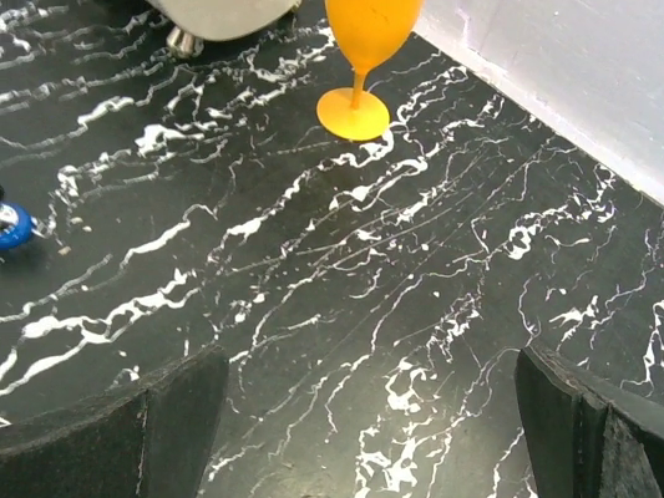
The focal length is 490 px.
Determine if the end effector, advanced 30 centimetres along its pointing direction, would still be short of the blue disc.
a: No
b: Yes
a: No
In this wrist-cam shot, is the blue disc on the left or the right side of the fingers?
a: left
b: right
a: left
